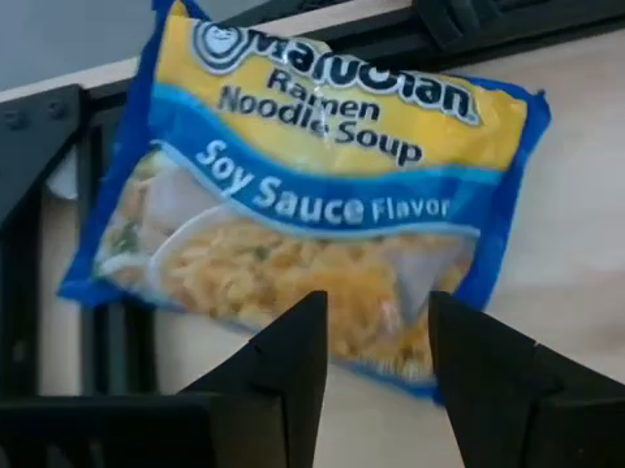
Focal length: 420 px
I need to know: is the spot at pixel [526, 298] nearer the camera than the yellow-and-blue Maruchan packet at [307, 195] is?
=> No.
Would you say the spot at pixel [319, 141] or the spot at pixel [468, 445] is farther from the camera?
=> The spot at pixel [319, 141].
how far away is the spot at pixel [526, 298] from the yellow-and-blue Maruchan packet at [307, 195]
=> 10.2 cm.
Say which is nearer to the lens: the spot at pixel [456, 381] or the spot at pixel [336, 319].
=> The spot at pixel [456, 381].
